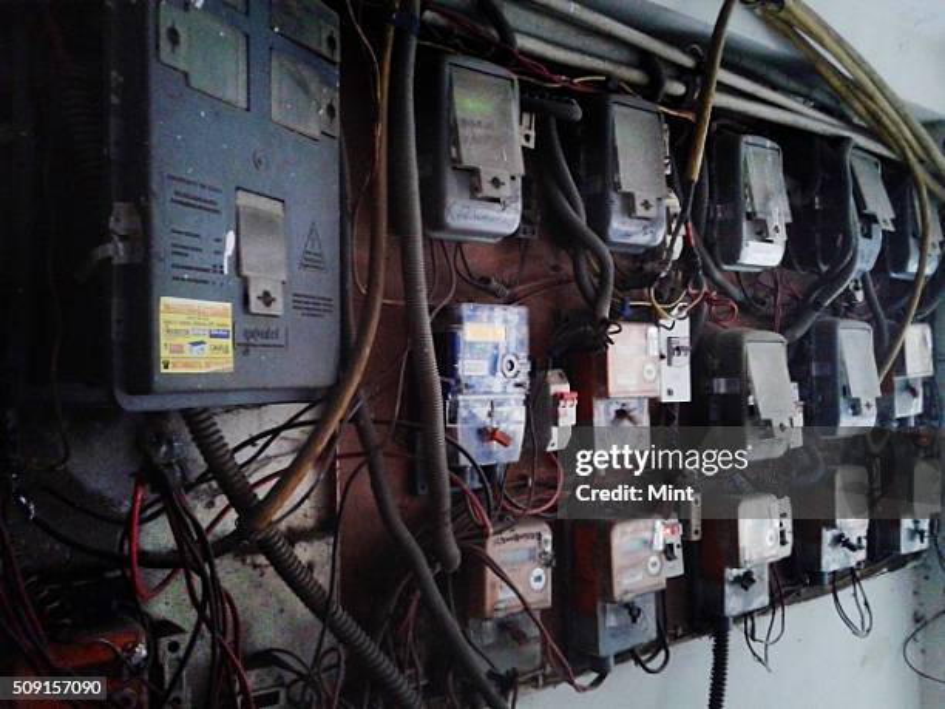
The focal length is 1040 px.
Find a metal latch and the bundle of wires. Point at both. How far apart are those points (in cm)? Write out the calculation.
Metal latch: at (261, 251), depth ≈ 105.9 cm
Bundle of wires: at (771, 623), depth ≈ 189.9 cm
Offset in the image plane ≈ 96.8 cm
Depth offset = 189.9 − 105.9 = 84.0 cm
Straight-line distance = √(offset in the image plane² + depth offset²) = √(96.8² + 84.0²) = 128.2 cm
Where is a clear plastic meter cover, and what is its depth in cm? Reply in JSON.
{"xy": [485, 121], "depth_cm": 137.2}
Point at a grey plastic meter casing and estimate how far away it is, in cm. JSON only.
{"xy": [470, 150], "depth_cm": 134.8}
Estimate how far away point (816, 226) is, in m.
1.950
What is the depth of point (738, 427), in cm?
170.4
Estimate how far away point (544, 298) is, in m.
1.580
